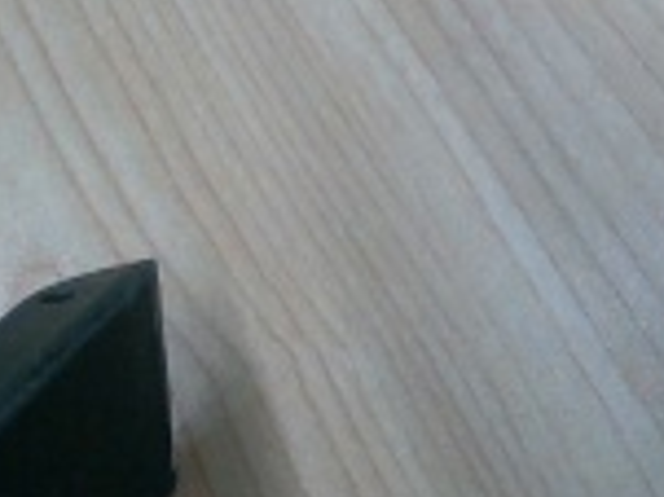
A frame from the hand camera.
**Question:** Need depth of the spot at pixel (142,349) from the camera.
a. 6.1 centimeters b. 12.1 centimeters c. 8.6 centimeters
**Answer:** c.

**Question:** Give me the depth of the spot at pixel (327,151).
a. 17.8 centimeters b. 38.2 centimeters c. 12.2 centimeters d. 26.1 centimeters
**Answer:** c.

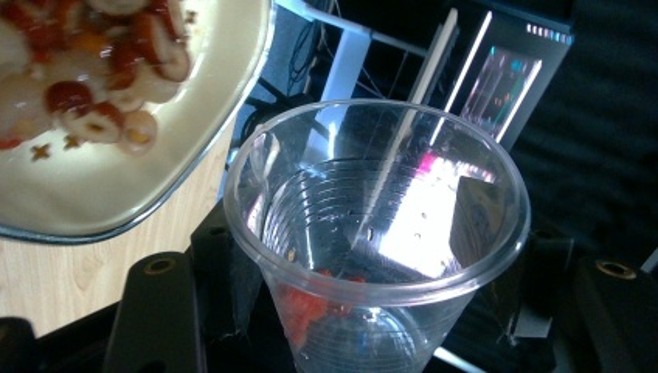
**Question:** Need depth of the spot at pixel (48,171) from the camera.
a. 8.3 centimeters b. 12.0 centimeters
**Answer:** b.

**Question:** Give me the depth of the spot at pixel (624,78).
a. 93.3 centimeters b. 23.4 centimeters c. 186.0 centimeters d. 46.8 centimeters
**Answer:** c.

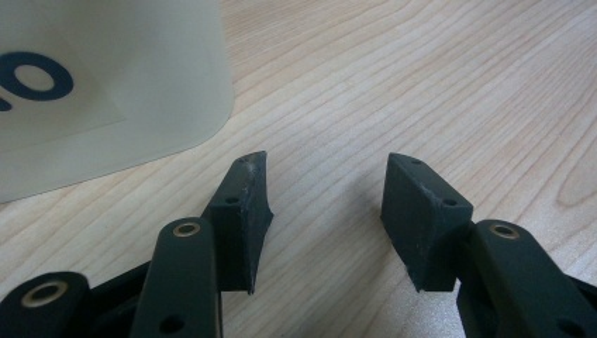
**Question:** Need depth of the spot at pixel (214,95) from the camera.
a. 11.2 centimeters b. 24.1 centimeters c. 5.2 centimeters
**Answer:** a.

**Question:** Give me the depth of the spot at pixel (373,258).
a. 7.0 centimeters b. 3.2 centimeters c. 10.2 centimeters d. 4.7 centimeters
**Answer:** c.

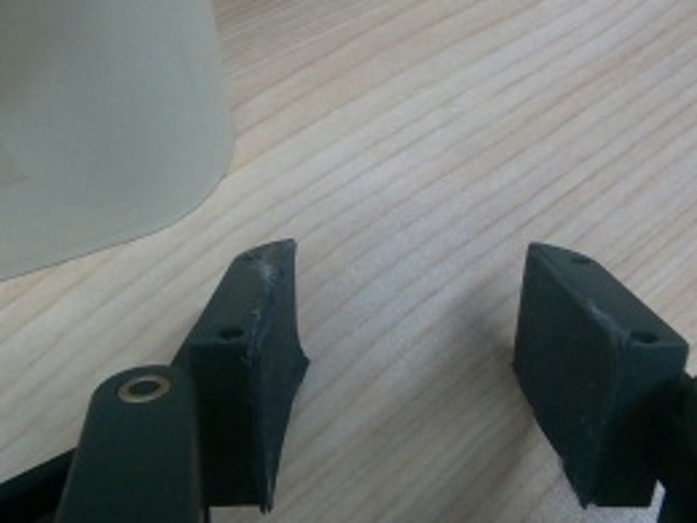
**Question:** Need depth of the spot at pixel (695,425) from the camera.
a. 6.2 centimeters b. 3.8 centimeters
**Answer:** a.

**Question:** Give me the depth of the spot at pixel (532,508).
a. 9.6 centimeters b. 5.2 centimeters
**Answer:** a.

